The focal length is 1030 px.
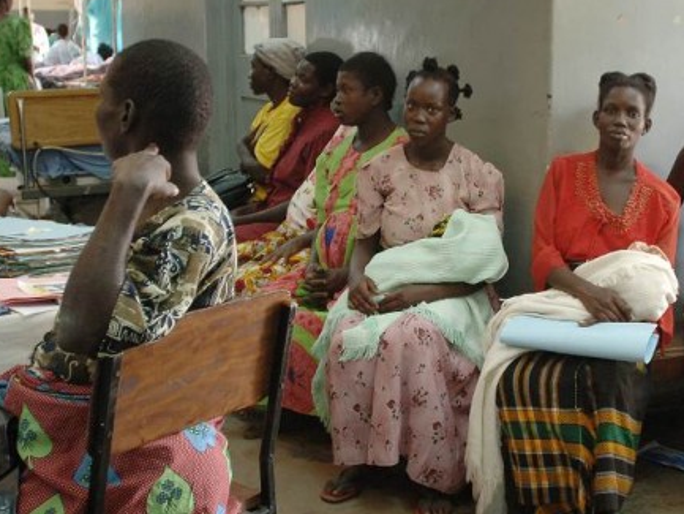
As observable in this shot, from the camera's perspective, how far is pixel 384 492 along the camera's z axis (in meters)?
3.42

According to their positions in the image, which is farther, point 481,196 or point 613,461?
point 481,196

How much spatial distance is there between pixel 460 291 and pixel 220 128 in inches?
165

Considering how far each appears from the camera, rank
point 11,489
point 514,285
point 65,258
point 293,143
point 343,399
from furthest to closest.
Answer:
point 293,143 → point 514,285 → point 343,399 → point 65,258 → point 11,489

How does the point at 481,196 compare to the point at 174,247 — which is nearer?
the point at 174,247

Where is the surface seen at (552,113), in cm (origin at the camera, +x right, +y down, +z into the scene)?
(73, -50, 352)

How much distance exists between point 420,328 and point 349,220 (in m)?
0.73

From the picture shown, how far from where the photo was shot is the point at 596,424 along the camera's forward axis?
2.96m

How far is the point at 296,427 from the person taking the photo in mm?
4050

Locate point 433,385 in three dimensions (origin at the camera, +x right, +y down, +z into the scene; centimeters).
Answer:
(29, 40, 323)

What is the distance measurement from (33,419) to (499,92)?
2.31 metres

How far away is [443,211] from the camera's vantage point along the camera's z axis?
358cm

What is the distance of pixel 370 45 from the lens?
185 inches

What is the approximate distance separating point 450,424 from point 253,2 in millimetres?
4226

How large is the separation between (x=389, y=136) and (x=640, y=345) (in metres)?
1.56

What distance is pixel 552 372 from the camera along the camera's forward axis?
301 centimetres

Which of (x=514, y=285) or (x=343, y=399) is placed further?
(x=514, y=285)

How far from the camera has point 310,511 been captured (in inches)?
130

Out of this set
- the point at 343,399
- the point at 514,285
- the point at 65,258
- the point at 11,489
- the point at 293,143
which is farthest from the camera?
the point at 293,143

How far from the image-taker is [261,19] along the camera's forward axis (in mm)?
6695

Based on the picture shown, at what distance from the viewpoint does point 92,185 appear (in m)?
7.12

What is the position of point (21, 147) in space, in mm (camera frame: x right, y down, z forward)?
(-2233, -777, 7646)

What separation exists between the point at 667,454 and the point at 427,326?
3.41ft
